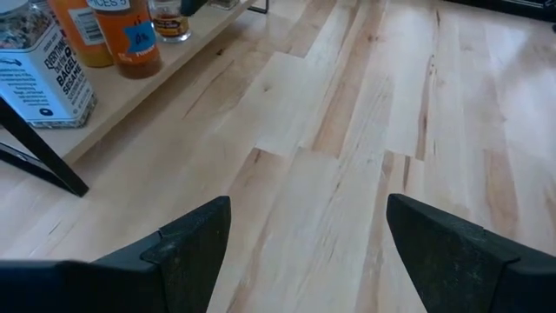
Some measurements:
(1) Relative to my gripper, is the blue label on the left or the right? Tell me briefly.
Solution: Confirmed: left.
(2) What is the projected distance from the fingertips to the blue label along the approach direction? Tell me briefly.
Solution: Roughly 0.179m ahead of the tips.
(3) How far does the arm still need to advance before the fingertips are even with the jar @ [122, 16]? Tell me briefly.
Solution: About 0.164m.
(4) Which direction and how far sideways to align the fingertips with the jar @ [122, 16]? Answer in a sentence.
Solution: It's 0.143m to the left.
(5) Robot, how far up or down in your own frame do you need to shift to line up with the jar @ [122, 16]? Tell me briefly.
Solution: Looks like 0.089m up.
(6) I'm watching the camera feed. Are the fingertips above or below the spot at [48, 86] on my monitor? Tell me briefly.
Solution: In the photo, the fingertips are below the spot at [48, 86].
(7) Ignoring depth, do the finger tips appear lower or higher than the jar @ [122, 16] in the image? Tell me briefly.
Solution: In the image, the finger tips appear lower than the jar @ [122, 16].
